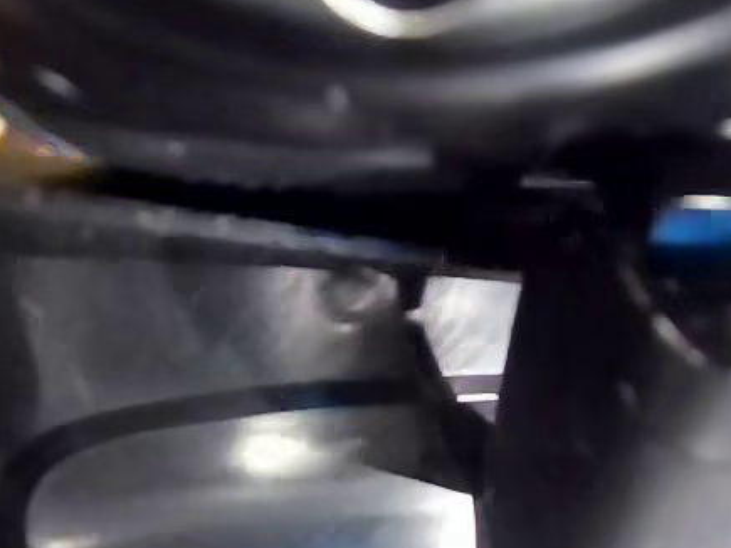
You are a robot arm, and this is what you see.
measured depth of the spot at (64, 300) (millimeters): 87
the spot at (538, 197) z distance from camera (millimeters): 61
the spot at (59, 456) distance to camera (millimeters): 100
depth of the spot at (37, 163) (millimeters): 79
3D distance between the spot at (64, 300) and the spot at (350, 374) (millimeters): 51
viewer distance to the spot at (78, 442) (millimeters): 99
